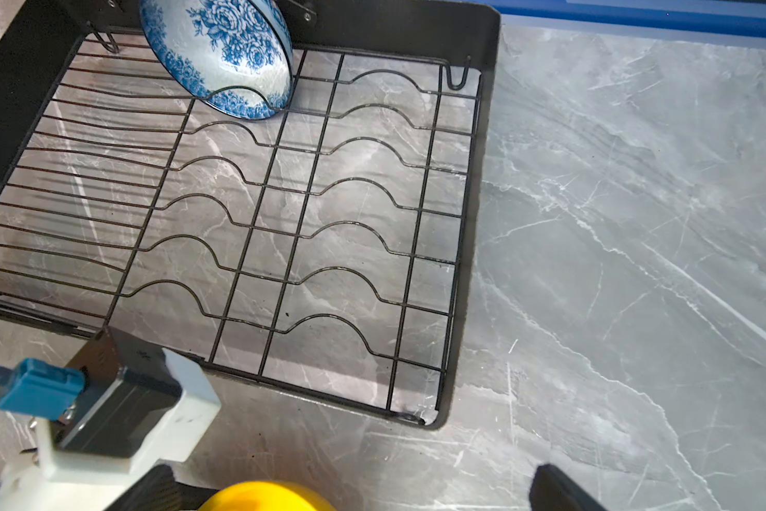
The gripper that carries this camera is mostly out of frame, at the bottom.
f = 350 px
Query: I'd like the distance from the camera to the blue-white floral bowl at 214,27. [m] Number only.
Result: 0.297
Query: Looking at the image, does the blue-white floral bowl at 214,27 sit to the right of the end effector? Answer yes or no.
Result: no
